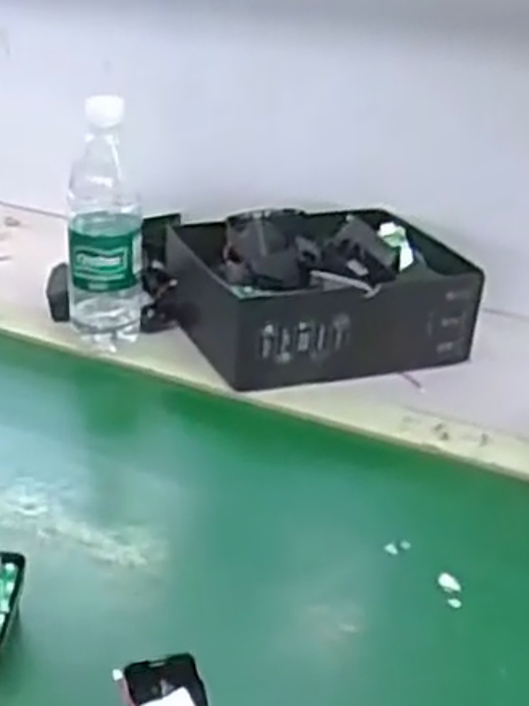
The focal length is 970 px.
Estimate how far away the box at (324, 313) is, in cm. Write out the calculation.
Edge pixels: (171, 311), (483, 282)
True span ≈ 29.7 cm
Span in the image = √((483 - 171)² + (311 - 282)²) = 313 px
Depth = focal length × true span / span in the image = 970 × 29.7 / 313 = 92.0 cm
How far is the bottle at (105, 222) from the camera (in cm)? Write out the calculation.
Edge pixels: (102, 94), (107, 350)
True span ≈ 22.8 cm
Span in the image = √((107 - 102)² + (350 - 94)²) = 256 px
Depth = focal length × true span / span in the image = 970 × 22.8 / 256 = 86.4 cm
